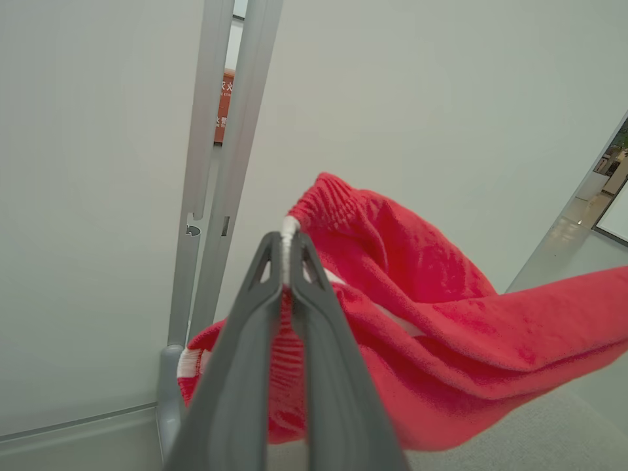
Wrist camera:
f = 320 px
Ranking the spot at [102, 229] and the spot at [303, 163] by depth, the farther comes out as the spot at [303, 163].
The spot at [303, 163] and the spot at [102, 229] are 288 millimetres apart.
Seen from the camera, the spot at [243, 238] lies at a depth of 488 millimetres.
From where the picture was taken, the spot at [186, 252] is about 458 millimetres away.
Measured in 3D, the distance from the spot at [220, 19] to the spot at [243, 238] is 289 millimetres.
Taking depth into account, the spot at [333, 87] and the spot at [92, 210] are 349 millimetres apart.
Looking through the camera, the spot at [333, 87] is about 426 millimetres away.
